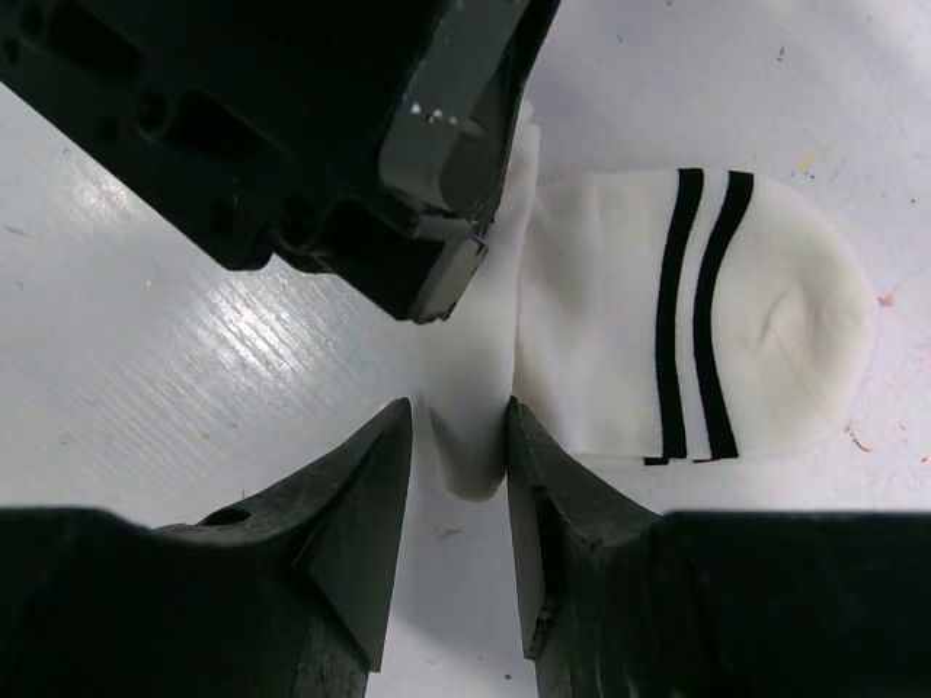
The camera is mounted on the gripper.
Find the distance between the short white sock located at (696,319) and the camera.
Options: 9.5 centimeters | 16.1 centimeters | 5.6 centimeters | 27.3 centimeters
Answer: 16.1 centimeters
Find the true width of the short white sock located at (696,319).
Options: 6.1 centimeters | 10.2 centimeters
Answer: 10.2 centimeters
